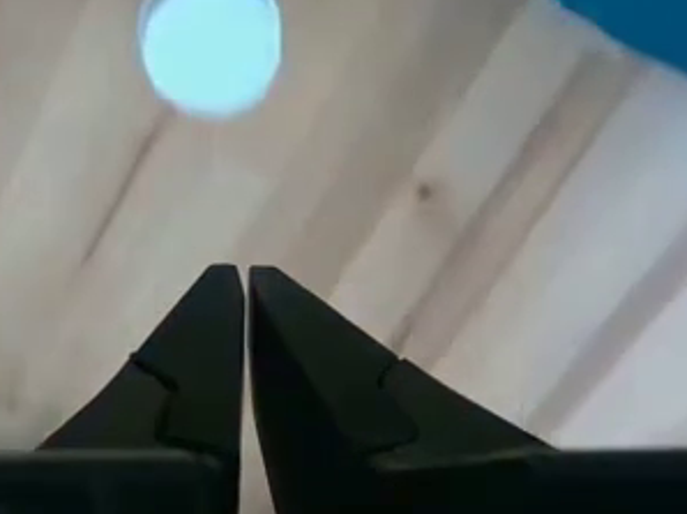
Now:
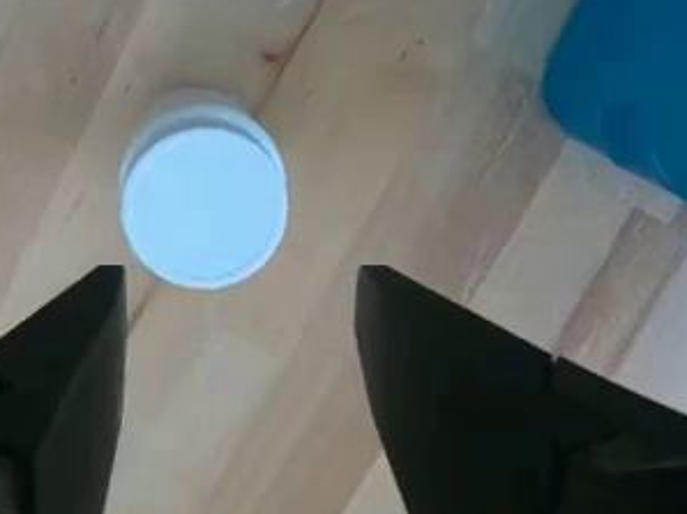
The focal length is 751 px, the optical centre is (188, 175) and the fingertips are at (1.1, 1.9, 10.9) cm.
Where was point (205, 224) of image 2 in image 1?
[212, 63]
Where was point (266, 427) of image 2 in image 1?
[262, 235]
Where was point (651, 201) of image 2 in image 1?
[605, 42]
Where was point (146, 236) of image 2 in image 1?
[165, 73]
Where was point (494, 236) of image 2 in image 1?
[467, 69]
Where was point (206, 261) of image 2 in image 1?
[213, 92]
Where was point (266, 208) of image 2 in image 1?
[263, 48]
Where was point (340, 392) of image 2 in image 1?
[328, 202]
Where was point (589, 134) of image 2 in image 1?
out of view
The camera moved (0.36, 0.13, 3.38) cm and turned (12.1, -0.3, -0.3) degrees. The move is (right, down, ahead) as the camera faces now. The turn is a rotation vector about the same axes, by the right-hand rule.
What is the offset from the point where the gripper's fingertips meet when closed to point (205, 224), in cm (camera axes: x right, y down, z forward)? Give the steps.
In image 1: (212, 63)
Lens distortion: small
Without the rotation = (212, 63) rotated by (-12.1, 0.3, 0.3) degrees = (216, 223)
Parallax in x = 216 - 205 = 11 px
Pixels from centre = 216 - 188 = 28 px
Depth = (focal length * move right - pixels from centre * move ahead) / parallax = (751 * 0.36 - 28 * 3.38) / 11 = (270.36 - 94.64) / 11 = 175.72 / 11 = 16.0 cm
Right of the camera = (x - centre x) * depth / focal length = (205 - 188) * 16.0 / 751 = 0.4 cm
Down from the camera = (y - centre y) * depth / focal length = (224 - 175) * 16.0 / 751 = 1.0 cm
From the fingertips = (right, down, depth) - fingertips = (0.4, 1.0, 16.0) - (1.1, 1.9, 10.9) = (-0.7, -0.9, 5.1) cm
Would the fingertips close on that exact spot? no
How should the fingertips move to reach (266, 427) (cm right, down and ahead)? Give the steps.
In image 1: (262, 235)
Lens distortion: small
Without the rotation = (262, 235) rotated by (-12.1, 0.3, 0.3) degrees = (268, 400)
Parallax in y = 400 - 427 = -27 px
Pixels from centre = 400 - 175 = 225 px
Depth = (focal length * move down - pixels from centre * move ahead) / parallax = (751 * 0.13 - 225 * 3.38) / (-27) = (97.63 - 760.5) / (-27) = -662.87 / (-27) = 24.6 cm
Right of the camera = (x - centre x) * depth / focal length = (266 - 188) * 24.6 / 751 = 2.6 cm
Down from the camera = (y - centre y) * depth / focal length = (427 - 175) * 24.6 / 751 = 8.3 cm
From the fingertips = (right, down, depth) - fingertips = (2.6, 8.3, 24.6) - (1.1, 1.9, 10.9) = (1.5, 6.4, 13.7) cm
Would the fingertips close on that exact spot? no
